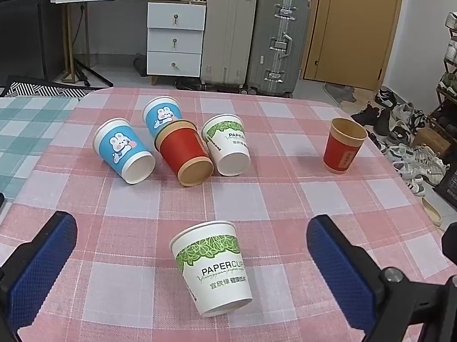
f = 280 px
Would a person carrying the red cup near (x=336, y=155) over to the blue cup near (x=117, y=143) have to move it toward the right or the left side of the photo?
left

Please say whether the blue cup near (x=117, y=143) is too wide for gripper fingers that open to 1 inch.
Yep

